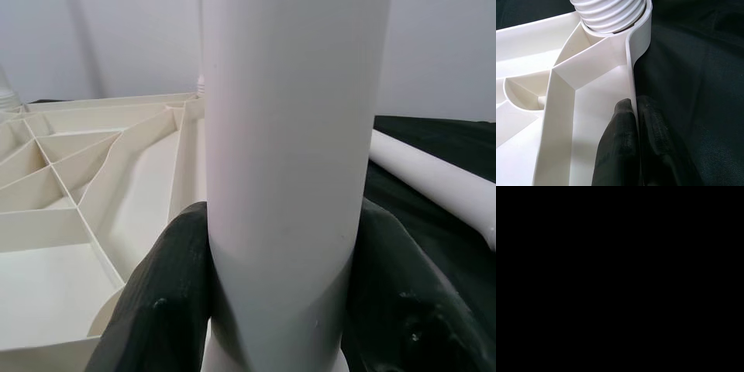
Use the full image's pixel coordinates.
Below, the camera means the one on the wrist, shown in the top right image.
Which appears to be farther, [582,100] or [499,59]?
[499,59]

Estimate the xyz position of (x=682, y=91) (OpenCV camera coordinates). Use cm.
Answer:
(4.4, -0.1, 11.4)

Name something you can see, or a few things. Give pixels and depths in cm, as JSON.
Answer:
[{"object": "ribbed collar", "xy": [610, 13], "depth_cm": 9.7}]

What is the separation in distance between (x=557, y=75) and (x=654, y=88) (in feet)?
0.264

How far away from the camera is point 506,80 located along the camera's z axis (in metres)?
0.136

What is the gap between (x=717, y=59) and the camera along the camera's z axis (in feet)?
0.382

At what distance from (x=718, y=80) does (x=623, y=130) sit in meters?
0.088

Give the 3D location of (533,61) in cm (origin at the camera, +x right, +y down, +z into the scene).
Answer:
(-10.5, -3.7, 18.7)

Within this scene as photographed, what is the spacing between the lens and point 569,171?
11.4cm

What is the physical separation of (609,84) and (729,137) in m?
0.095

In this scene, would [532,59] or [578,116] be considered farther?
[532,59]

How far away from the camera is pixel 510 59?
0.643ft

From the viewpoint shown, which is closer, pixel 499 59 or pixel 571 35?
pixel 571 35

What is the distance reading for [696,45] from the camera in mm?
126

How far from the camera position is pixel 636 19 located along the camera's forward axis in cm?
10.5

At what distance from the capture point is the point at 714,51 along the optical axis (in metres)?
0.120

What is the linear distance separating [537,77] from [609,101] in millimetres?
67

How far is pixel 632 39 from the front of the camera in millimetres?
113
